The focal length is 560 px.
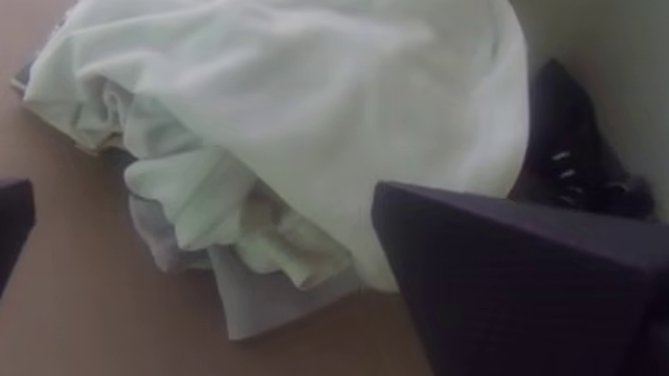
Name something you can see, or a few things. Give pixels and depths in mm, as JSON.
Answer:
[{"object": "white cloth", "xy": [305, 39], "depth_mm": 265}]

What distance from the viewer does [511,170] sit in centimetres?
27.9

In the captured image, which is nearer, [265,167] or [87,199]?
[265,167]

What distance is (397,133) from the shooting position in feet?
0.86

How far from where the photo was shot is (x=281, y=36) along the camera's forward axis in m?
0.26

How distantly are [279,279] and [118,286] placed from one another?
92mm

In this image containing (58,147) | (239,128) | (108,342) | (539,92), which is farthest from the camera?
(539,92)

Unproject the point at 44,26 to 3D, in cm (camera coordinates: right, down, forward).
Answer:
(-23.1, -12.4, 38.6)

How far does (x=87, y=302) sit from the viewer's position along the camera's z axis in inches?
11.43

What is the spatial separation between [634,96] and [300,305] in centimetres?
153.4

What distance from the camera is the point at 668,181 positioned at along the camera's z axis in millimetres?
1454

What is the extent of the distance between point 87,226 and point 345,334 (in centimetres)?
16.8

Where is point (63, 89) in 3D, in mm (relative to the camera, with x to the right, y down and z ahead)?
(-147, -50, 274)

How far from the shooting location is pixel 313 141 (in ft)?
0.80

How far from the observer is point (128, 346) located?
0.935 ft

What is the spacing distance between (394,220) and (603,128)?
1.78m

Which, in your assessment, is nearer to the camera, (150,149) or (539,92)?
(150,149)

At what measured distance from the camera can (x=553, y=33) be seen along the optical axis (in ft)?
4.72
